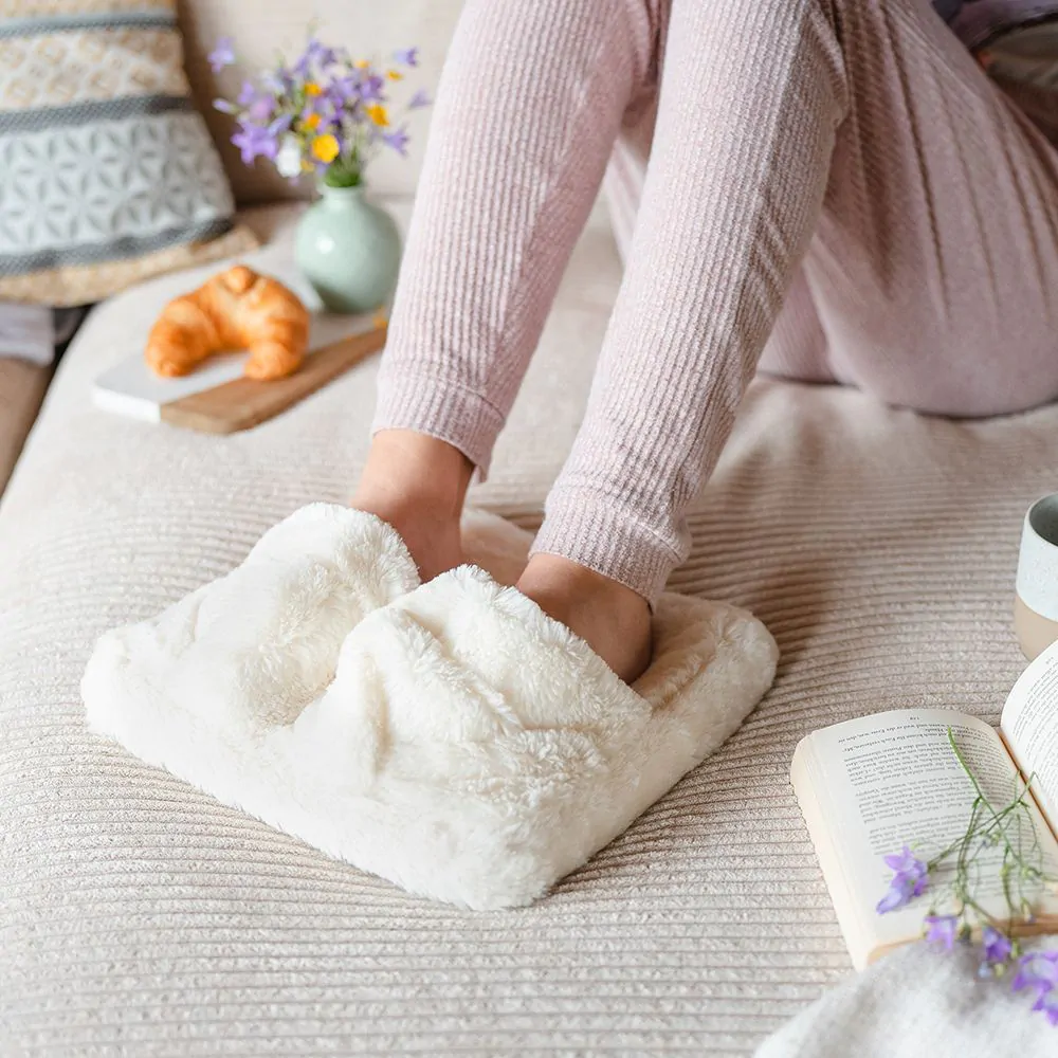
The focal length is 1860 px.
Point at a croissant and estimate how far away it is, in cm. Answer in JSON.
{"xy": [231, 326], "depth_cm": 129.9}
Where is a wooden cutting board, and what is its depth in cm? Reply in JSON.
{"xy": [227, 383], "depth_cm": 127.1}
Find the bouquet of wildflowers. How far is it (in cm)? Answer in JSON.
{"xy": [320, 112], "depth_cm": 131.6}
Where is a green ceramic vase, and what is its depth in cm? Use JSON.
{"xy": [348, 251], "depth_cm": 135.4}
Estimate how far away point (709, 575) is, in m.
1.091
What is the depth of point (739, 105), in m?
0.980
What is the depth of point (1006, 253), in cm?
113.7
